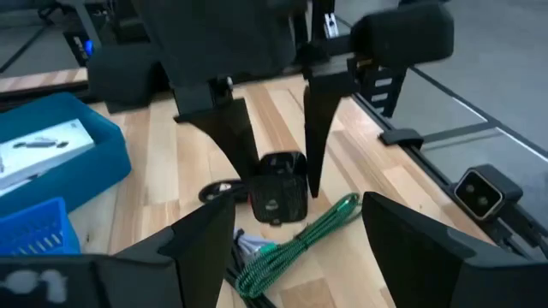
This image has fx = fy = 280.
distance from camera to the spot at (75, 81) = 0.590 m
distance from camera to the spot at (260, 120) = 0.479 m
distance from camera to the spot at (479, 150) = 1.754 m
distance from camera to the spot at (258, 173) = 0.178 m
